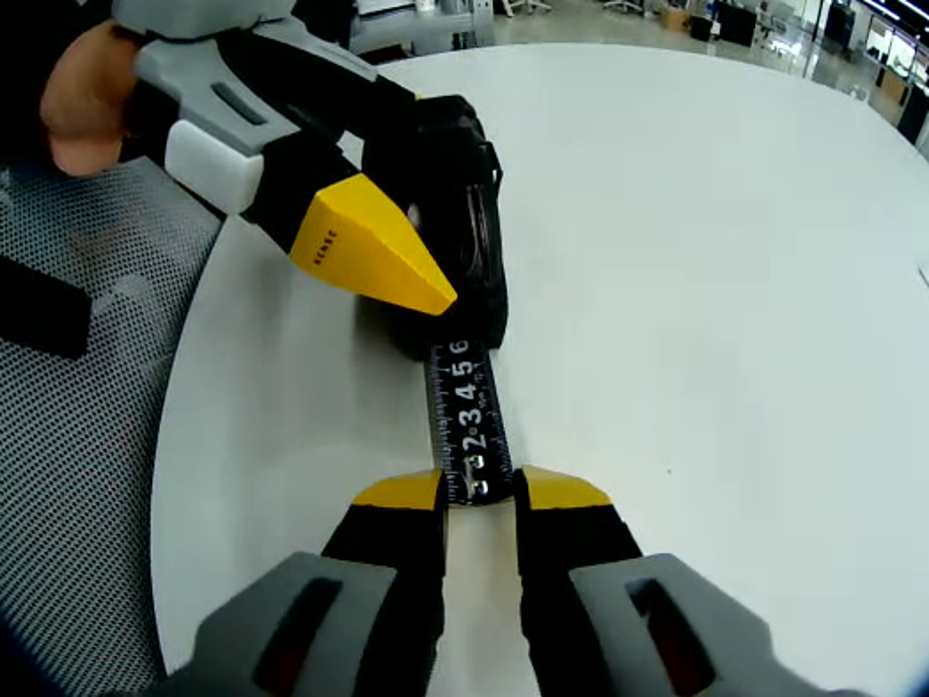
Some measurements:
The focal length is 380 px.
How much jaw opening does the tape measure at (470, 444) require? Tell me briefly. I'd say 23 millimetres.
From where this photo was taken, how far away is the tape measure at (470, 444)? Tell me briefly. Around 120 millimetres.
